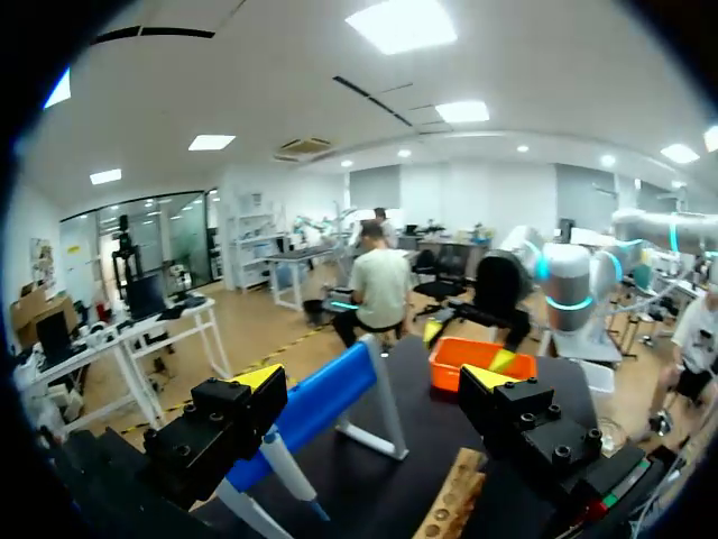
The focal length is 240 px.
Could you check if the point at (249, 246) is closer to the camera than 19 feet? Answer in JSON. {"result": true}
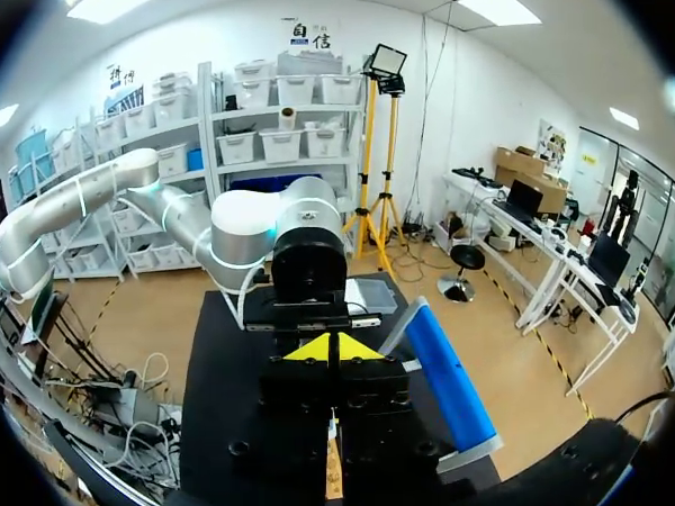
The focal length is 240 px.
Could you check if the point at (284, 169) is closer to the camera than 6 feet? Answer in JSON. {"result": false}
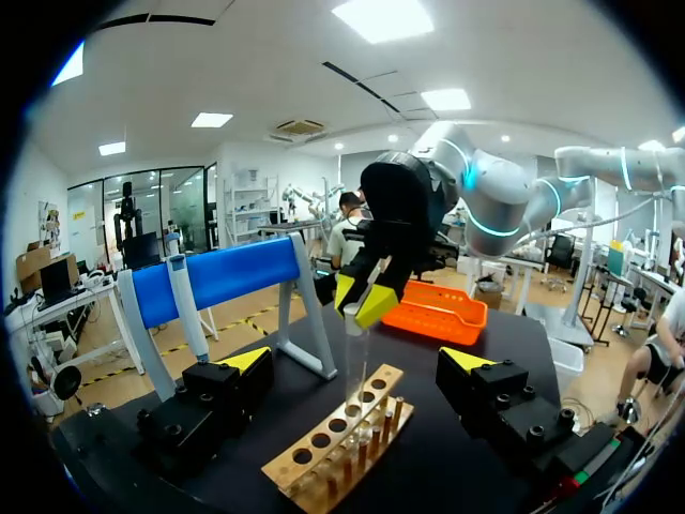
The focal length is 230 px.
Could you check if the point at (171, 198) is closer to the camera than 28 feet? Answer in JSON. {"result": true}
